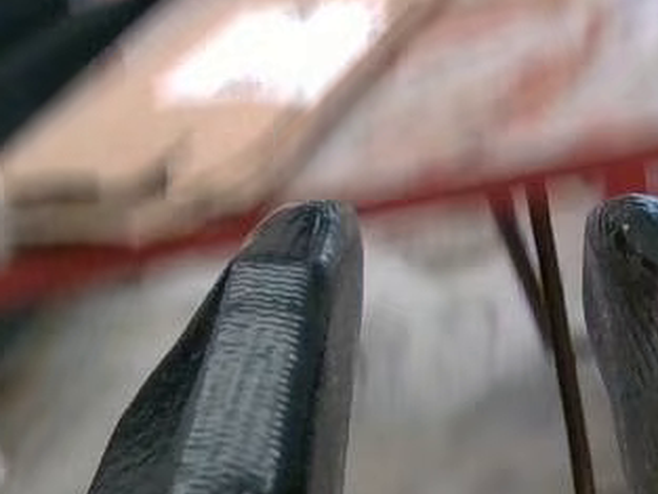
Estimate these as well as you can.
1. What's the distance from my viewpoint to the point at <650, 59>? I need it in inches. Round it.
About 13in.
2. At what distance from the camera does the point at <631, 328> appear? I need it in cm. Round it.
About 8cm.
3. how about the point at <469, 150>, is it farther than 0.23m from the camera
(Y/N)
Y.
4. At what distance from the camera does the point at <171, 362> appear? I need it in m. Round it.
About 0.07m.
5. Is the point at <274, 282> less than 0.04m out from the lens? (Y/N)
N.
